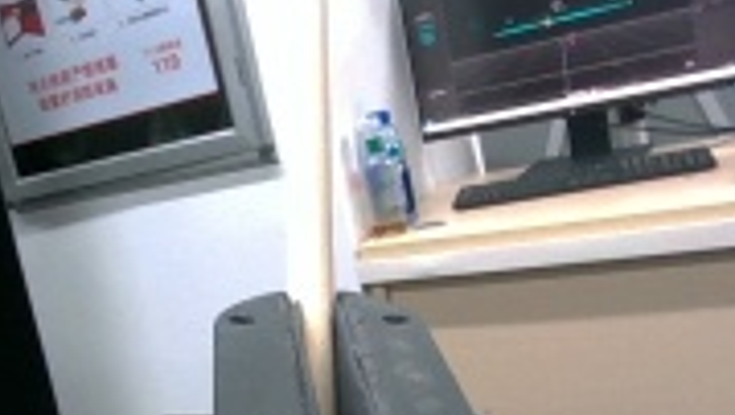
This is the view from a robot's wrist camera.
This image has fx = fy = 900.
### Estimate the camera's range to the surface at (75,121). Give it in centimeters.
About 169.8 centimeters from the camera.

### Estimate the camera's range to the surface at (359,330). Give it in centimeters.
About 9.6 centimeters from the camera.

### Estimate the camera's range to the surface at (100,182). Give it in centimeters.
About 169.4 centimeters from the camera.

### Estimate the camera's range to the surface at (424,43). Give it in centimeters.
About 186.8 centimeters from the camera.

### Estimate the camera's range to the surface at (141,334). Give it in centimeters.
About 176.5 centimeters from the camera.

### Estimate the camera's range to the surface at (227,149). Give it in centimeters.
About 158.9 centimeters from the camera.

